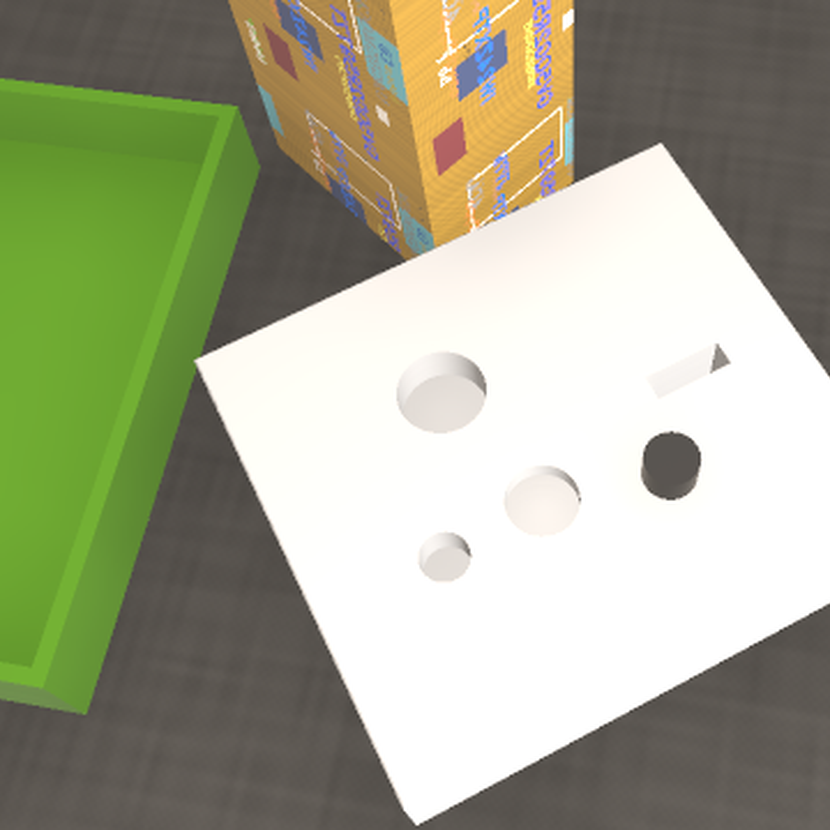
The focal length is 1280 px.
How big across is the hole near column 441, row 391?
roughly 2 centimeters
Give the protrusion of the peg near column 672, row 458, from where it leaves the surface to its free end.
roughly 1 centimeter
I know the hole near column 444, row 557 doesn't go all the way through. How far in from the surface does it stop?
roughly 1 centimeter
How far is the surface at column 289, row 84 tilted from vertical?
roughly 0 degrees
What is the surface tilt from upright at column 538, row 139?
roughly 0 degrees
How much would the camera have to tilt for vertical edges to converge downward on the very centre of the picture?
roughly 26 degrees
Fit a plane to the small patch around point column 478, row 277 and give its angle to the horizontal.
roughly 0 degrees
